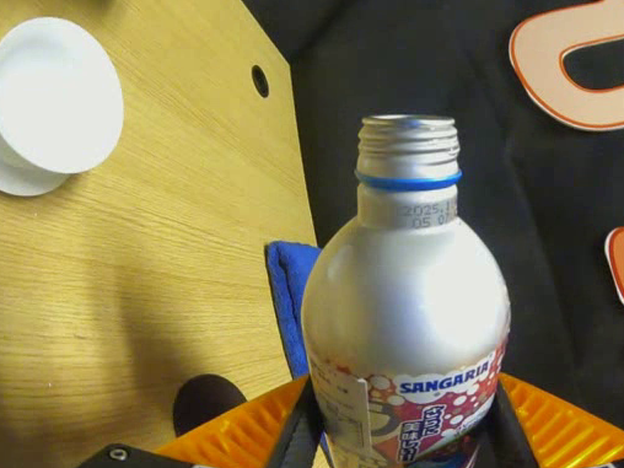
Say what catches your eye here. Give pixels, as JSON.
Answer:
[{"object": "silver water bottle", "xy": [405, 307]}, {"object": "table", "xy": [15, 295]}, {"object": "open white teacup", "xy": [53, 97]}]

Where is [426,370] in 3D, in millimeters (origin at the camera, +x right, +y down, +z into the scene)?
(26, 38, 86)

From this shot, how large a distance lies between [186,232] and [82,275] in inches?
4.36

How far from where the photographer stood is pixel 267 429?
0.105 meters

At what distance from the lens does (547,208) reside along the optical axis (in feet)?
1.136

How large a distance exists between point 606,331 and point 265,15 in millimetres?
651

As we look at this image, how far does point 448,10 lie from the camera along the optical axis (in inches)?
16.39

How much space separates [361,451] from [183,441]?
5.5cm

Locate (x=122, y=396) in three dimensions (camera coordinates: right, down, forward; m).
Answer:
(-0.121, 0.111, 0.199)

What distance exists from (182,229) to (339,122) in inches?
11.29

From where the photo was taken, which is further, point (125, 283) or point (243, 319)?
point (243, 319)

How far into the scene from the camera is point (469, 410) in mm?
96

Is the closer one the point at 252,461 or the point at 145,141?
the point at 252,461

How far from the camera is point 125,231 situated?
256 millimetres

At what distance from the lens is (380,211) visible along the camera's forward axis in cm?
9.2

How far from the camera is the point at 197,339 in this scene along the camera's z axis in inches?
10.90

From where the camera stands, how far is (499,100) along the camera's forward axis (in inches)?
15.53

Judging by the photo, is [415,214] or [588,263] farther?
[588,263]
